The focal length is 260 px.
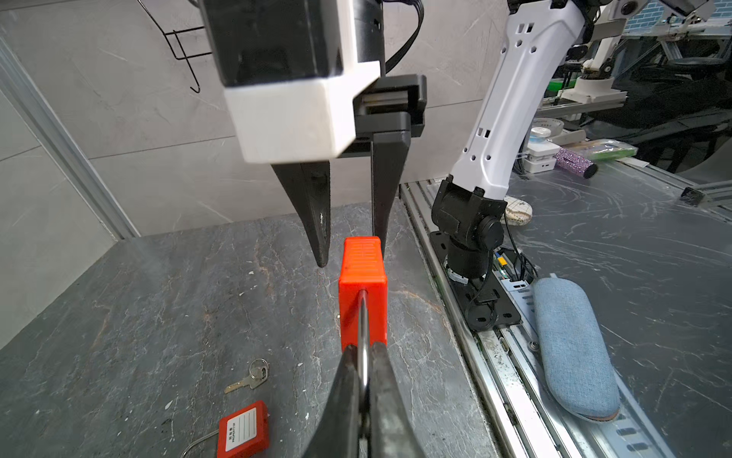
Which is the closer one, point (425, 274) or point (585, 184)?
point (425, 274)

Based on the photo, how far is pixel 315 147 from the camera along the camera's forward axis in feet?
0.243

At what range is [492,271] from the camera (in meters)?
0.401

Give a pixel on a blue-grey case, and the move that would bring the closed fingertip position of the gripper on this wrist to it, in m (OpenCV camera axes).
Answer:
(574, 348), offset (0.226, 0.082, 0.182)

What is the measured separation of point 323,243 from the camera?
17.0cm

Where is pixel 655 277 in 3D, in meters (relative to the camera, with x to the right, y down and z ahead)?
(0.418, 0.083, 0.370)

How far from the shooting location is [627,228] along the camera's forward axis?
0.453m

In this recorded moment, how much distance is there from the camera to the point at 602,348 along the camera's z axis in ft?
0.887

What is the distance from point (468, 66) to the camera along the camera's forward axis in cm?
57.3

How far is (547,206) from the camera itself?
53.0 cm

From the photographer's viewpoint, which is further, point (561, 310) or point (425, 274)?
point (425, 274)

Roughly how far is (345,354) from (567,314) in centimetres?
33.9

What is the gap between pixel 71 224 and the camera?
1.828 feet

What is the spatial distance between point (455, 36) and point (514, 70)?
1.091 feet

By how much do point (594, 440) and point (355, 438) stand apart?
321 mm

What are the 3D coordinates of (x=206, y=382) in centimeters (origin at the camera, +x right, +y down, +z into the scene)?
(-20.5, 20.0, 33.1)

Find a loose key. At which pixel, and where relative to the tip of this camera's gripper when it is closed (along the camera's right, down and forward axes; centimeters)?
(253, 379), offset (-14.2, 14.2, 23.2)

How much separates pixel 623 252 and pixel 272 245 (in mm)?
629

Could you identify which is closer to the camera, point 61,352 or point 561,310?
point 561,310
